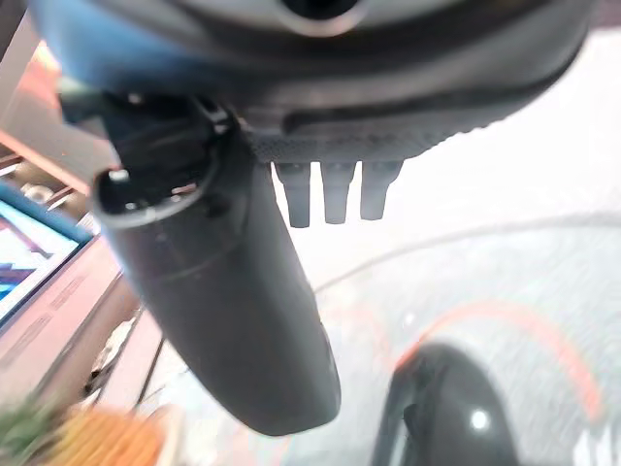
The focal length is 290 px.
Q1. Find the depth of the surface at (235, 300). (Unit: millimeters) A rough figure will do. Tell me briefly.
A1. Roughly 67mm from the viewpoint.

Q2. Find the depth of the surface at (168, 52). (Unit: millimeters) A rough figure will do. Tell me briefly.
A2. Roughly 44mm from the viewpoint.

Q3. Find the depth of the surface at (429, 449). (Unit: millimeters) A rough figure will do. Tell me briefly.
A3. Roughly 145mm from the viewpoint.

Q4. Find the depth of the surface at (365, 148). (Unit: millimeters) A rough figure will do. Tell me briefly.
A4. Roughly 68mm from the viewpoint.

